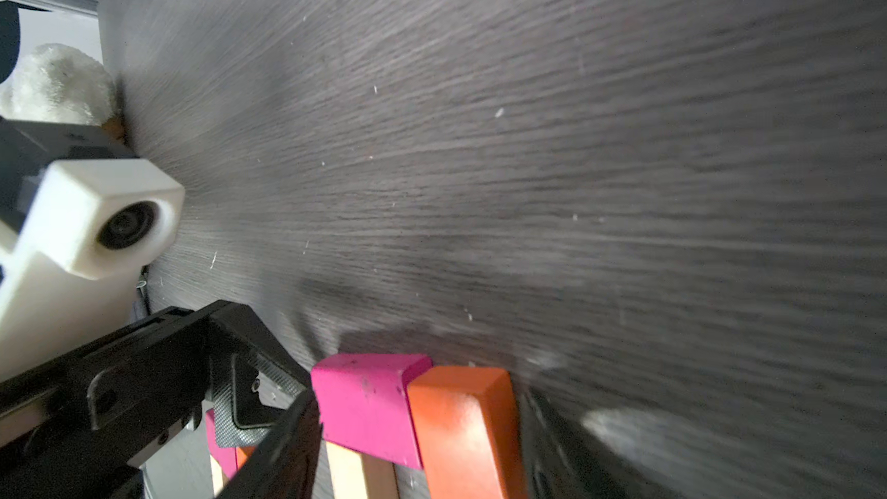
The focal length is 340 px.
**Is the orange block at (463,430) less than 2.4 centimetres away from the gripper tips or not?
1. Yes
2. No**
1

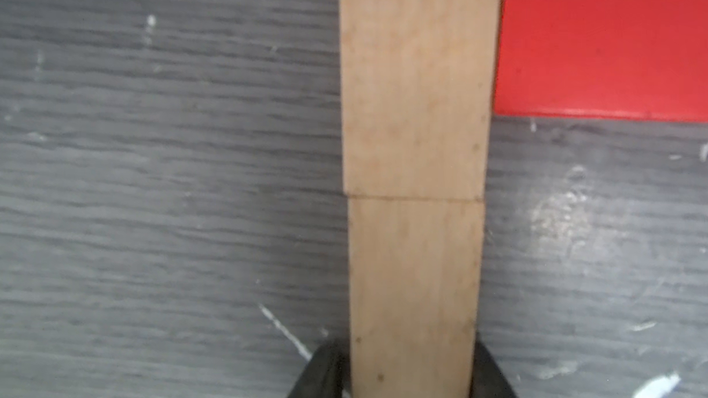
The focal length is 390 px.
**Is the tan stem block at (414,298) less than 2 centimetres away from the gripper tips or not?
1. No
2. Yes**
1

